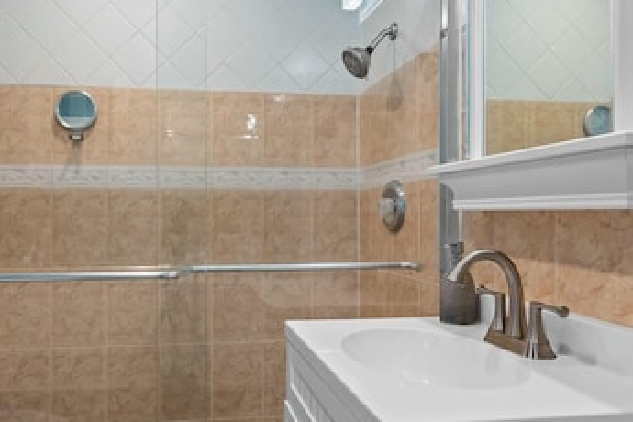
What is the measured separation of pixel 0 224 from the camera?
4.89ft

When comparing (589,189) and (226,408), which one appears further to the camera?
(226,408)

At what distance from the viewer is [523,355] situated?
1040 mm

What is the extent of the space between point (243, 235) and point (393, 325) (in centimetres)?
55

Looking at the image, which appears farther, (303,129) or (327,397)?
(303,129)

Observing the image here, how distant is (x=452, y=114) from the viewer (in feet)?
5.35

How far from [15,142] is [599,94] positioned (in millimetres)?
1417

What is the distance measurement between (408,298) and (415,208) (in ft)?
0.87

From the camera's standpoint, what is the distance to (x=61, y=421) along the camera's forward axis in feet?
5.20

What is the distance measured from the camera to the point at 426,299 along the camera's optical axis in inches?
65.3

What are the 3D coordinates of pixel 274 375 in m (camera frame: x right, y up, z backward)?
(-0.13, -0.49, -1.68)

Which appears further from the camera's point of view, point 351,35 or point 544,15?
point 351,35

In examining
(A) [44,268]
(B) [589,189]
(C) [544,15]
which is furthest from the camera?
(A) [44,268]

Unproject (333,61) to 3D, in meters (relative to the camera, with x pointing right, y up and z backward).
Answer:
(0.04, 0.44, -1.67)

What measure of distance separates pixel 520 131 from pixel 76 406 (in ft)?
4.61

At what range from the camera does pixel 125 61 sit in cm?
158

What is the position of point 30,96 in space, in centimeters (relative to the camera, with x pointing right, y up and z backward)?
(-81, 32, -151)

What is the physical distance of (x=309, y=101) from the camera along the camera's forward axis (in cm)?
166

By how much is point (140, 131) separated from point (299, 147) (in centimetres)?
47

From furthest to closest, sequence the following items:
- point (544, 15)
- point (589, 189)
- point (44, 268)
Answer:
point (44, 268)
point (544, 15)
point (589, 189)

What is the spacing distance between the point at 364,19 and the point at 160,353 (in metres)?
1.15

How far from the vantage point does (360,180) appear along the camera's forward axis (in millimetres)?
1691

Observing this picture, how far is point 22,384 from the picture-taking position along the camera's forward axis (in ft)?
5.09
